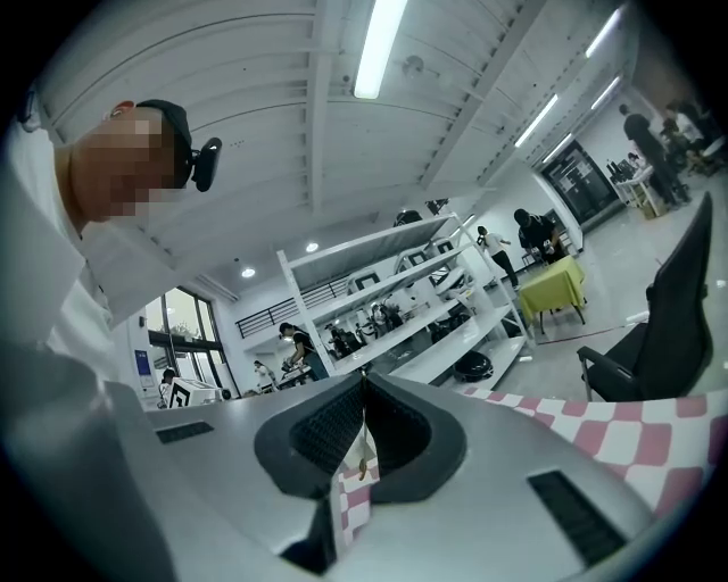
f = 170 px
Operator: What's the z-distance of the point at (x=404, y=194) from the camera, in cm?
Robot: Roughly 252.8cm
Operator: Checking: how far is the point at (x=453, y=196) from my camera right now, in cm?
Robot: Roughly 304.3cm
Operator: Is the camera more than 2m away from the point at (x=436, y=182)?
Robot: Yes
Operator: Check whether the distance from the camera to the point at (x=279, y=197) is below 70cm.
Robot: No
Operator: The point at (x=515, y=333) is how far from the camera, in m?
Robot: Roughly 1.999m
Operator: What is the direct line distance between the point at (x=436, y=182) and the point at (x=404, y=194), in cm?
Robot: Roughly 96.5cm
